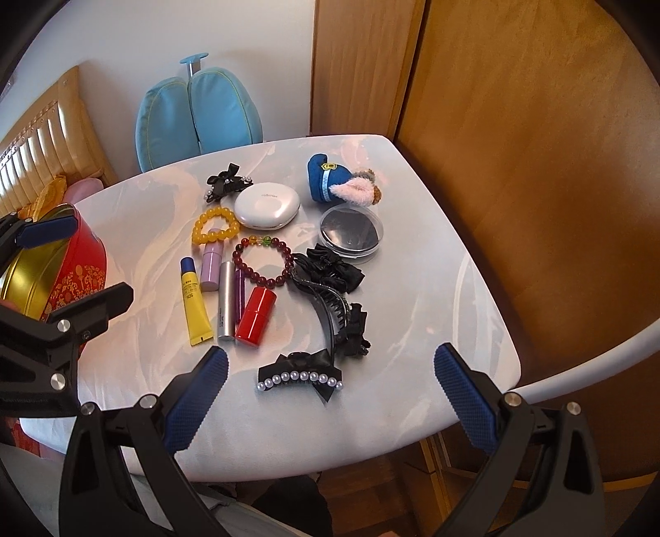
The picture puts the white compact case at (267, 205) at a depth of 0.290 m.
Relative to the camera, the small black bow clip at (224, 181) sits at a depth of 0.313 m.
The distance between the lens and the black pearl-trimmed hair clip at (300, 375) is 0.195 m.
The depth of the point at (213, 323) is 0.235 m.
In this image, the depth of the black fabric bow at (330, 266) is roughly 0.258 m.
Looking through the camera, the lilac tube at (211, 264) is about 0.251 m away.
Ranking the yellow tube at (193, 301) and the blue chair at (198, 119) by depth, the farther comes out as the blue chair.
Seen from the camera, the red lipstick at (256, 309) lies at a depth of 0.226 m.
